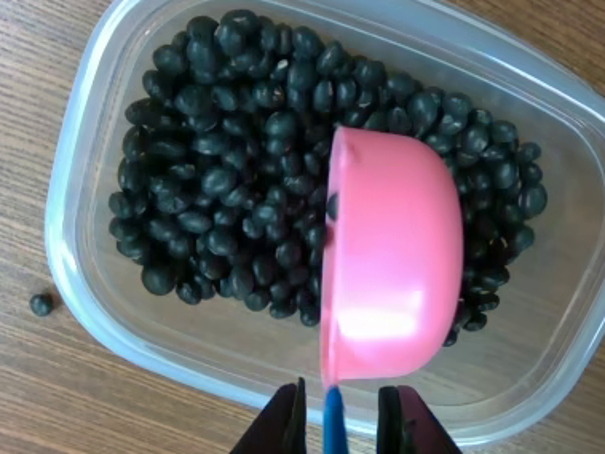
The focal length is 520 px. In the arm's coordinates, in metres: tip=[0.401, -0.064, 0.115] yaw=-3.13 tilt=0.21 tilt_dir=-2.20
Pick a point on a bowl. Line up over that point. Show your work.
Bowl: pixel (575, 278)
Going straight down, the gripper lands at: (318, 260)
Error right in the picture ≈ 0.118 m
Error up in the picture ≈ -0.026 m
Picture right, in the arm's axes = (cos(yaw), sin(yaw)) = (cos(-3.13), sin(-3.13)) = (-1.000, -0.012)
Picture up, in the arm's axes = (-sin(yaw), cos(yaw)) = (0.012, -1.000)
Move = error right · picture right + error up · picture up = 0.118 · (-1.000, -0.012) + (-0.026) · (0.012, -1.000) = (-0.118, 0.025) m
Target = tip + move = (0.401, -0.064) + (-0.118, 0.025) = (0.283, -0.039) m
Length of the move = √((-0.118)² + 0.025²) = 0.121 m
Lined up before moving (within 0.02 m)? 0.121 ≥ 0.02, so no
